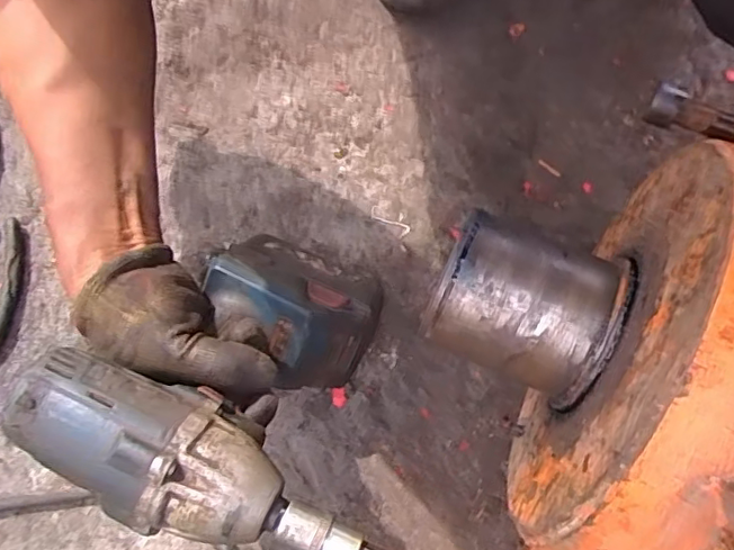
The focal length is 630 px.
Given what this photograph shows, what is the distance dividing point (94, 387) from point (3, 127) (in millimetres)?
364

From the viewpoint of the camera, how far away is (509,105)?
57.7 centimetres

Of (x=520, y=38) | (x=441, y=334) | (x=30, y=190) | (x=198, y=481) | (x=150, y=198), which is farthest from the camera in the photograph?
(x=520, y=38)

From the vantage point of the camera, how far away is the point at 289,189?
1.807ft

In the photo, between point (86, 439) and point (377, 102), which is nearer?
point (86, 439)

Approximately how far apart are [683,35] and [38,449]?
24.80 inches

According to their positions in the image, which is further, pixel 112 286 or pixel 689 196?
pixel 112 286

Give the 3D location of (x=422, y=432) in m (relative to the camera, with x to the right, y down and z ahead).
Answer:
(0.044, 0.126, 0.498)

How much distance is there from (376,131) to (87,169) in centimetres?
27.2

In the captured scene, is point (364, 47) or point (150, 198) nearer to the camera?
point (150, 198)

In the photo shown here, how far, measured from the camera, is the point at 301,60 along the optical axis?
584 mm

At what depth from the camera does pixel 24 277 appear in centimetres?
51.7

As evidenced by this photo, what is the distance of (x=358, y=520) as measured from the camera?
0.478 m

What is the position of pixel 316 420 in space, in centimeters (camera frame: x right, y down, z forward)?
(-4.0, 11.6, 49.8)

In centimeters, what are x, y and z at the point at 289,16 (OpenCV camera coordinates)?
(-7.2, -24.0, 59.4)

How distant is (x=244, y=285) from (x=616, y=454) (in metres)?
0.260

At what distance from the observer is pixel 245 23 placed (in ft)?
1.941

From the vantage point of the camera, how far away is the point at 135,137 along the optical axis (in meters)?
0.388

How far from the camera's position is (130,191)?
1.252 feet

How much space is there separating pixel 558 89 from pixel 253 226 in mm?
305

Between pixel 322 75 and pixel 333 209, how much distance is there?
0.131 meters

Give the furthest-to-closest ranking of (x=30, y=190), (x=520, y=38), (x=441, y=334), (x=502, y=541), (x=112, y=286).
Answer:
1. (x=520, y=38)
2. (x=30, y=190)
3. (x=502, y=541)
4. (x=112, y=286)
5. (x=441, y=334)

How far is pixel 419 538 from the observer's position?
47.5 centimetres
